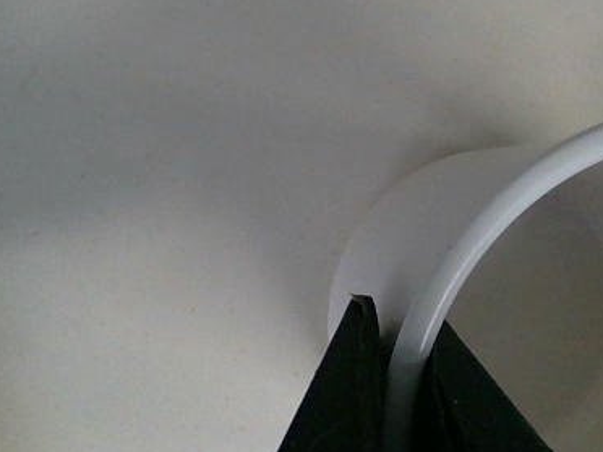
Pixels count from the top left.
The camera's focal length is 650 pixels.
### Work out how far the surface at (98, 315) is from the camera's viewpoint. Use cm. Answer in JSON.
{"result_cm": 16}

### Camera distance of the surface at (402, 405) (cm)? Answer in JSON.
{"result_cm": 8}

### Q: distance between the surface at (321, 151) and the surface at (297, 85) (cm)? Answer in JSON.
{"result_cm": 2}

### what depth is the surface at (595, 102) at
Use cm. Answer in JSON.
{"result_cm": 17}

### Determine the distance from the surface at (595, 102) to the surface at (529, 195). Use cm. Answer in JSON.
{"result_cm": 12}

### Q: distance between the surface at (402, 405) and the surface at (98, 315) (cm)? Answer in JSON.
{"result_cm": 10}

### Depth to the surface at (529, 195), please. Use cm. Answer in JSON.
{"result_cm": 8}

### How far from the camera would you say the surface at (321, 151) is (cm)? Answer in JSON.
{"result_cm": 17}

